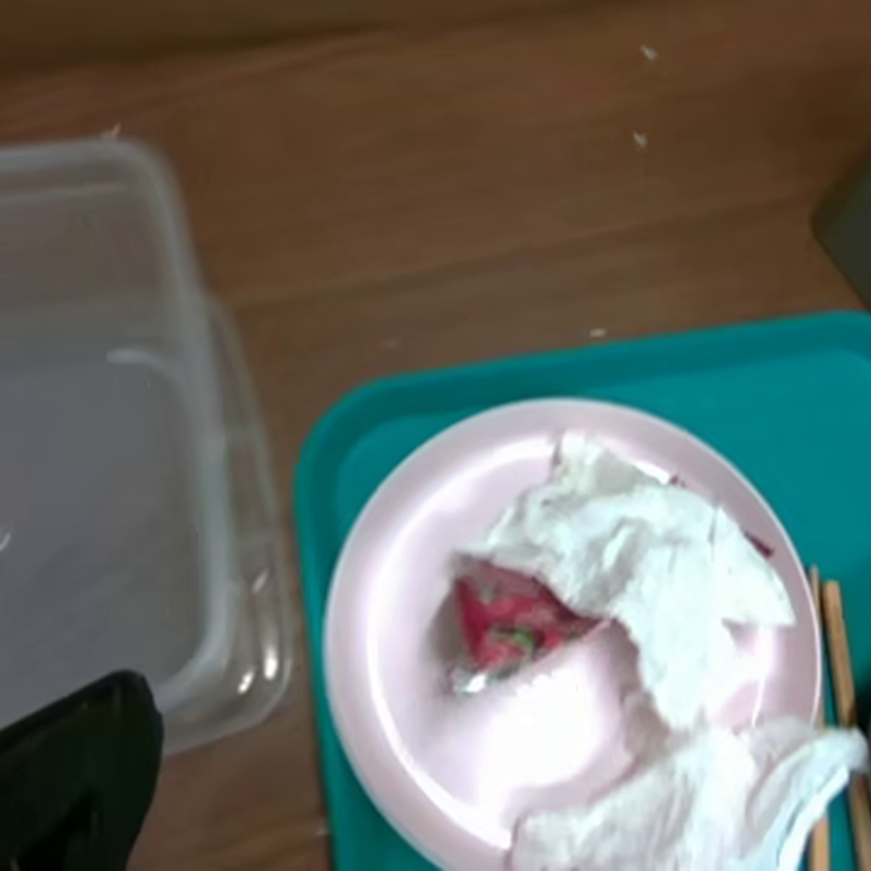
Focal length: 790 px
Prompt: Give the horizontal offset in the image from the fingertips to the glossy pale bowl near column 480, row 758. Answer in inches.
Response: Close to 0.8in to the left.

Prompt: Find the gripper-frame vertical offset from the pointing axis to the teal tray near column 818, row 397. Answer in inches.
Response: It's 2.9in down.

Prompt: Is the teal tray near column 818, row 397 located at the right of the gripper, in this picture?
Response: yes

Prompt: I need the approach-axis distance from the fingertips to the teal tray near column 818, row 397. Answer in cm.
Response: That'd be 27.0cm.

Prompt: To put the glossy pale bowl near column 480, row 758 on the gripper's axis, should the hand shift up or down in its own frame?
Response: It's down.

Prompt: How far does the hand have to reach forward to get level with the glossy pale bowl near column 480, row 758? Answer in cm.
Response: Roughly 13.4cm.

